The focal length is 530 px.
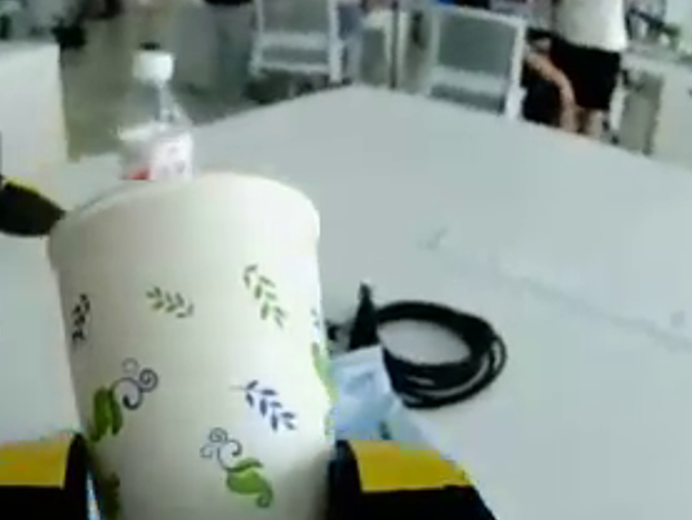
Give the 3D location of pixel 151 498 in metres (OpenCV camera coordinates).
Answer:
(-0.033, 0.045, 0.085)

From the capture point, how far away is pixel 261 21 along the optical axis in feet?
8.614

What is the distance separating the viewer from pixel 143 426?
89 millimetres

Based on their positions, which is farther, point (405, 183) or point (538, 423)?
point (405, 183)

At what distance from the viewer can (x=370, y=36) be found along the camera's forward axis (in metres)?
3.451

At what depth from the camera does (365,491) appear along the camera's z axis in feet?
0.301

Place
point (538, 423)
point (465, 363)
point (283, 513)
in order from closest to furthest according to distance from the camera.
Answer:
point (283, 513), point (538, 423), point (465, 363)

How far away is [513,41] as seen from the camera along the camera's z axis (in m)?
2.146

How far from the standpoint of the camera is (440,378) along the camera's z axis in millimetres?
328

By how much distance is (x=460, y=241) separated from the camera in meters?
0.521

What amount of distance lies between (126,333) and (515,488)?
0.249 metres

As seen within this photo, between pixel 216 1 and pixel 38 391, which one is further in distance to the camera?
pixel 216 1

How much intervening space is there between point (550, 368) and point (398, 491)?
0.303 m

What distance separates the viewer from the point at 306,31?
260.5cm

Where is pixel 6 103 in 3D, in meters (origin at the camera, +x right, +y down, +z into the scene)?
(-1.187, -0.553, 1.541)

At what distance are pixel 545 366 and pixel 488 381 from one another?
0.189ft

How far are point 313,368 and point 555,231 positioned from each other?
51.3 cm

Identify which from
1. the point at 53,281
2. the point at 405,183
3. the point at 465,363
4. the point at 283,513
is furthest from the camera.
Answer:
the point at 405,183

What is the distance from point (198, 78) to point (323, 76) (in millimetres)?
1878

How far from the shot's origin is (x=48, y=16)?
4.058 m

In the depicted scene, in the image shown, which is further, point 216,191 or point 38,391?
point 38,391

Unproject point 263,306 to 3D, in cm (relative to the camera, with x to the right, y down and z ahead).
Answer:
(-1.6, 0.9, 10.0)

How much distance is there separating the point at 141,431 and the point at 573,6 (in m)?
2.675
